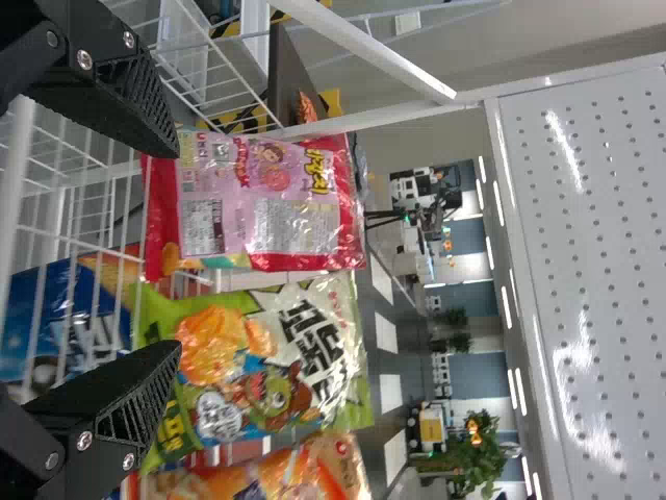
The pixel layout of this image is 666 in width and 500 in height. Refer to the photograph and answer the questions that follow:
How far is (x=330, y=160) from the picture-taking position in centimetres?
48.8

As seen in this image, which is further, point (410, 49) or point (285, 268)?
point (410, 49)

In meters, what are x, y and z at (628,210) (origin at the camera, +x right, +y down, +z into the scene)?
(0.283, -0.036, 0.396)

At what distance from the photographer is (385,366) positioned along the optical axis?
17.825ft

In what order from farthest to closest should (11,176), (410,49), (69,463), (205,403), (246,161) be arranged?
(410,49)
(246,161)
(205,403)
(11,176)
(69,463)

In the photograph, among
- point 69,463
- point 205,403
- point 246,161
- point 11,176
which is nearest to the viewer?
point 69,463

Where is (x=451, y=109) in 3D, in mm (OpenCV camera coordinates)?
(131, -160, 473)

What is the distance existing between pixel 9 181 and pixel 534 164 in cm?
46.2

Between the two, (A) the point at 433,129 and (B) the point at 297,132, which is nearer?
(B) the point at 297,132

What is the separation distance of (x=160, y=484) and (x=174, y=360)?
0.281m

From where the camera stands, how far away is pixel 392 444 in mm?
5203

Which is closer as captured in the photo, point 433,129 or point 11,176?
point 11,176

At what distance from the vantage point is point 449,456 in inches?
226.55

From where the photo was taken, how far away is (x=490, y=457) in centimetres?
565.0

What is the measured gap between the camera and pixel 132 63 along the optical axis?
117mm

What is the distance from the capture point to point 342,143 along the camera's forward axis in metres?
0.516

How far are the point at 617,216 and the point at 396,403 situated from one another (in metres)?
5.704

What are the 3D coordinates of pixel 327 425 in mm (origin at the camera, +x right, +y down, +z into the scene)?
(-10, 179, 411)

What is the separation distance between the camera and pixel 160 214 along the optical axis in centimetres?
40.0

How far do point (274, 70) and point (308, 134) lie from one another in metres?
1.005

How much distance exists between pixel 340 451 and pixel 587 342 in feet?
0.849

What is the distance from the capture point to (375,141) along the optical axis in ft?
7.638

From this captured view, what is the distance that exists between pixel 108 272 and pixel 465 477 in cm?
646.9
